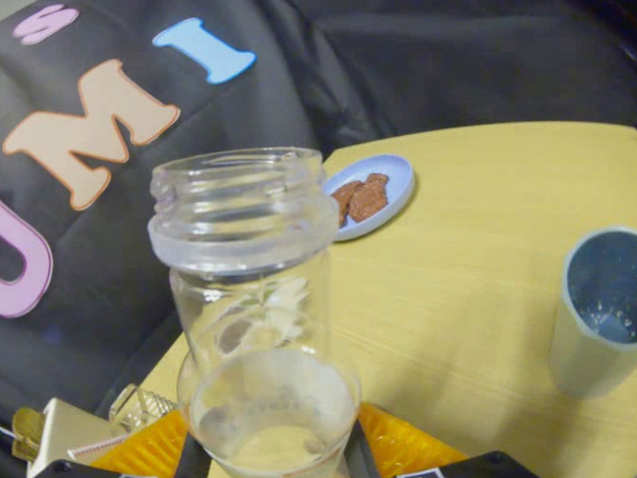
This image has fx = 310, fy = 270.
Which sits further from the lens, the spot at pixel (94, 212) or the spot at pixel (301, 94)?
the spot at pixel (301, 94)
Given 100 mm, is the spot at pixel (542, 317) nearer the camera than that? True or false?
false
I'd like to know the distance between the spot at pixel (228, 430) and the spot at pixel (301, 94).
around 887 mm
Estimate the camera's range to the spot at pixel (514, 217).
around 308 mm
